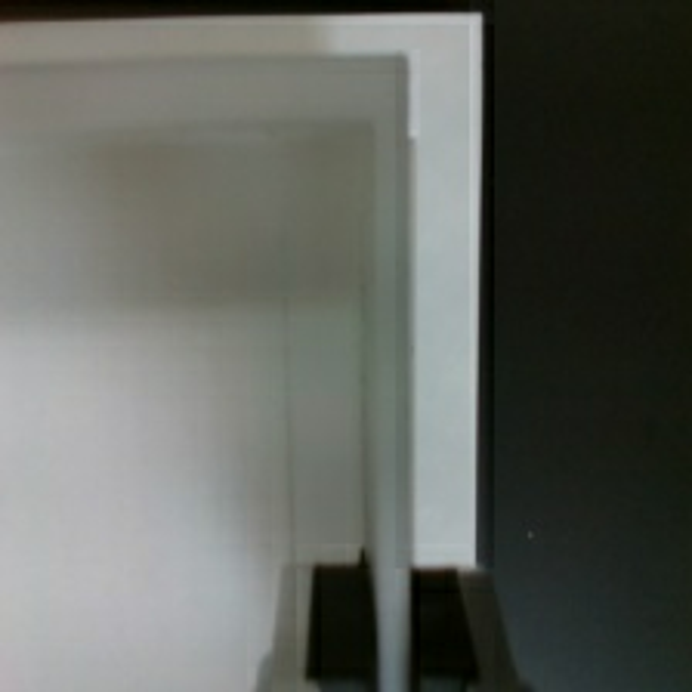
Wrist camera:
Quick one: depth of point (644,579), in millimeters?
196 millimeters
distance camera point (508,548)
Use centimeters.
19.2 centimeters
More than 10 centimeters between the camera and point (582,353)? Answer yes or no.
yes
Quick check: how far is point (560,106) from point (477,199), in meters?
0.052 meters
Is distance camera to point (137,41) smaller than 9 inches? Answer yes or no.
yes
